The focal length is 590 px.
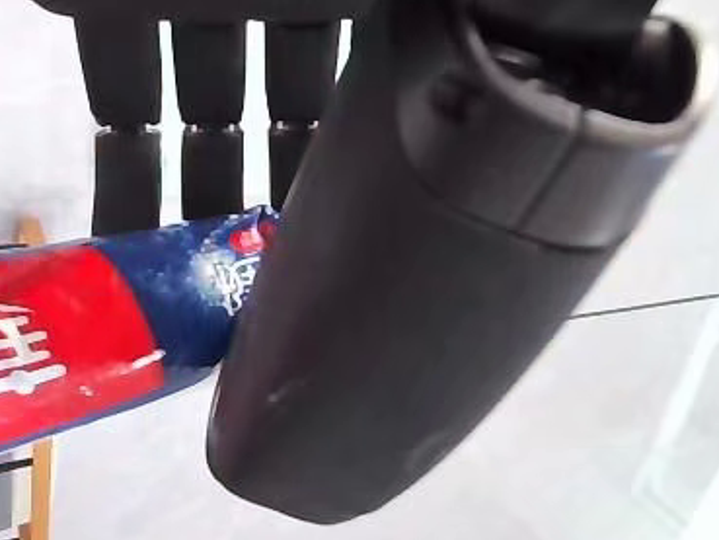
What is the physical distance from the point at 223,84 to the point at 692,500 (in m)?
1.32

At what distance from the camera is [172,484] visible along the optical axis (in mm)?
606

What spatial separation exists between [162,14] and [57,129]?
0.39 meters

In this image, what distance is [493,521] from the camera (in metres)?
0.93

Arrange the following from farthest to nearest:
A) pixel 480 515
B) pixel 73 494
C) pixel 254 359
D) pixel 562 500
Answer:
pixel 562 500
pixel 480 515
pixel 73 494
pixel 254 359

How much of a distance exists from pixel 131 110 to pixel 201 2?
5.6 cm

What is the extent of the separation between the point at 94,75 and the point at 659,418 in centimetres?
108.0

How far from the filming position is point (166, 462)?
1.934 feet

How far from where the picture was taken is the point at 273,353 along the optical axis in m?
0.07

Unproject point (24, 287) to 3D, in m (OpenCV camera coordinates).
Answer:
(-0.048, 0.003, 0.078)

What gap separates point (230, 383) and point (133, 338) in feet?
0.05

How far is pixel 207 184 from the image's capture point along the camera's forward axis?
0.13 m

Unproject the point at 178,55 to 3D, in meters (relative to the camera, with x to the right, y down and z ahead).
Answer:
(-0.039, -0.046, 0.117)

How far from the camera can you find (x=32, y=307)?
7.7 cm

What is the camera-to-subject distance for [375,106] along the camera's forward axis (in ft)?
0.18

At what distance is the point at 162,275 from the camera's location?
0.304ft

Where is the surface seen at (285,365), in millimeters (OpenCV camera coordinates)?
(-10, 12, 75)

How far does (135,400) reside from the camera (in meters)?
0.09

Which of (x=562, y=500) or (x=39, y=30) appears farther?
(x=562, y=500)

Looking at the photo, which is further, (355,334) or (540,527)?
(540,527)

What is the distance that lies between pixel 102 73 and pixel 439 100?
89 mm

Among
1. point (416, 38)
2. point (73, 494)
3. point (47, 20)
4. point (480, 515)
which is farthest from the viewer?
point (480, 515)
